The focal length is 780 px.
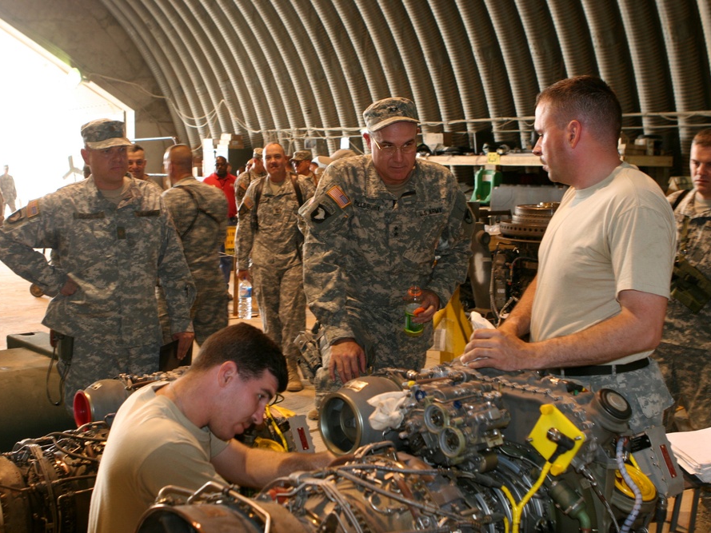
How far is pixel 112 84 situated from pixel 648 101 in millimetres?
12602

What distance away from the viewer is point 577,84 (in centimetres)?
237

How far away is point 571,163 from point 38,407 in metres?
3.09

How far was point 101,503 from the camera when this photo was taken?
6.57 feet

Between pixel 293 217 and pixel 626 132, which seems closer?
pixel 293 217

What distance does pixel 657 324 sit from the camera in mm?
2166

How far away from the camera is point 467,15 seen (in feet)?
34.5

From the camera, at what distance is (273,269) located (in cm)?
614

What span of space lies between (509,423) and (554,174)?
0.93 m

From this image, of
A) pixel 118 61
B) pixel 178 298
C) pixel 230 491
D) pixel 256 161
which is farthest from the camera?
pixel 118 61

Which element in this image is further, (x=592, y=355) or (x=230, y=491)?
(x=592, y=355)

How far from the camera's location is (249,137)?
1655 cm

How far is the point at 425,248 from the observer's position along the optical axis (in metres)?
3.46

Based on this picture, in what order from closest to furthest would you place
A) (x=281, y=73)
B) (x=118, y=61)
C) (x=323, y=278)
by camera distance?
1. (x=323, y=278)
2. (x=281, y=73)
3. (x=118, y=61)

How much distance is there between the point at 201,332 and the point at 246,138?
11.4 metres

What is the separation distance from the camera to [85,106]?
18.8m

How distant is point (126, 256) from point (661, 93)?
724 centimetres

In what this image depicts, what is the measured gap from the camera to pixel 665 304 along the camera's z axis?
2.19 metres

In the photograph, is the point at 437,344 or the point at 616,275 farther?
the point at 437,344

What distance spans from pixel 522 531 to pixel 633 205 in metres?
0.96

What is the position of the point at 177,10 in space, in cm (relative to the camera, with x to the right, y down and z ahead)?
(-362, -521, 1574)

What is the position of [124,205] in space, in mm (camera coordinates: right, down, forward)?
(-1182, -311, 3943)

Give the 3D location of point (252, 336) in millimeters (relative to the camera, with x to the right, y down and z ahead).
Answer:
(-298, 201, 2234)
